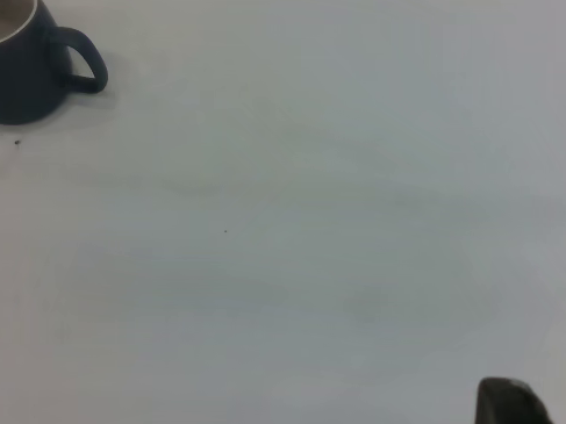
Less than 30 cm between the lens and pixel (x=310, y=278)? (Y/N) N
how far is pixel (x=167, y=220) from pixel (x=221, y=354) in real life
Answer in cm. My estimate is 11.7 cm.
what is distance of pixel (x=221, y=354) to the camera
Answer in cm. About 48.1 cm.
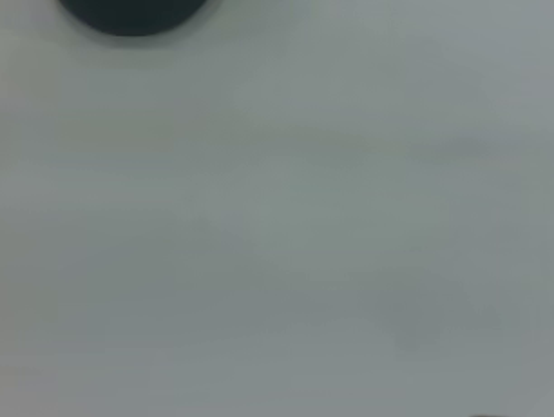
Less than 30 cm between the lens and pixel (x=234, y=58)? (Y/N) N
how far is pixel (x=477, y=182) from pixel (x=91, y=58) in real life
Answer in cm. My estimate is 20.9 cm.
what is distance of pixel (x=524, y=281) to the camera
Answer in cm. About 50.7 cm.
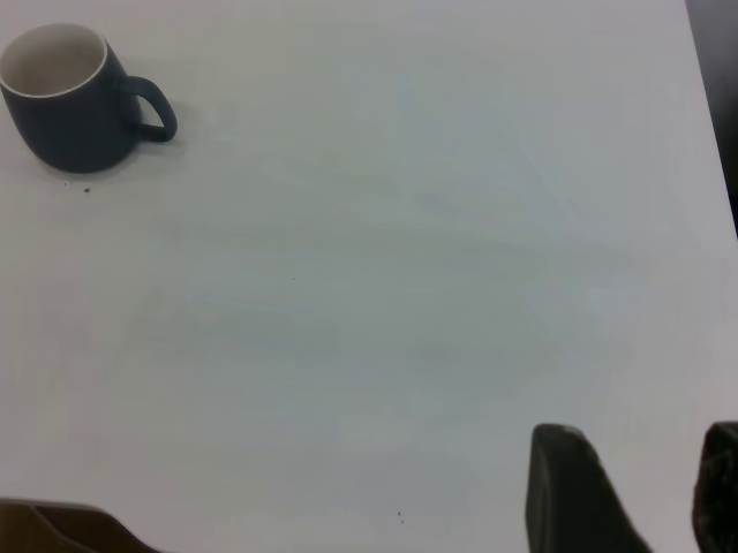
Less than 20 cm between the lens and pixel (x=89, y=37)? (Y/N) N
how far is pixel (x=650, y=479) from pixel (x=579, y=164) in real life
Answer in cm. My estimate is 25.9 cm.
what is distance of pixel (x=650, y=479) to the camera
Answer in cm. About 45.7 cm.
